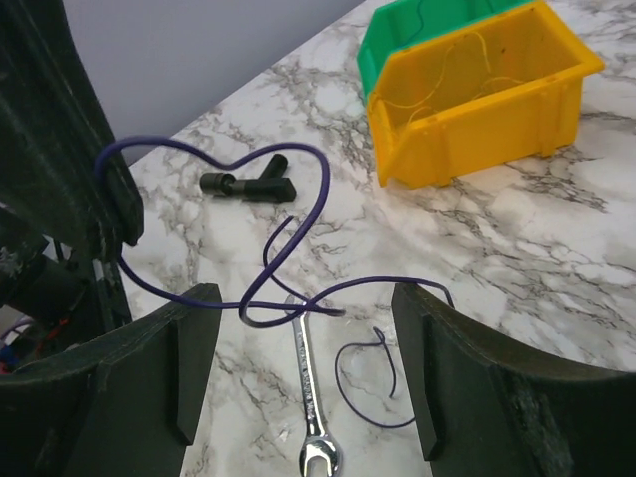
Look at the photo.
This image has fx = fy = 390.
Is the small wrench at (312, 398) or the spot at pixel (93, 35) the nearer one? the small wrench at (312, 398)
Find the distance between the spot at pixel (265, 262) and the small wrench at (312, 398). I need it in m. about 0.146 m
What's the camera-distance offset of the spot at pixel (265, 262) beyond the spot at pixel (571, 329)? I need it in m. about 0.137 m
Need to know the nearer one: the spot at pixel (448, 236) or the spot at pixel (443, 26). the spot at pixel (448, 236)
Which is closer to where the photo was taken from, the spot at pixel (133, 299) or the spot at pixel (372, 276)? the spot at pixel (372, 276)
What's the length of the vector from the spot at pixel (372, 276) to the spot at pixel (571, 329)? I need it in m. about 0.146 m
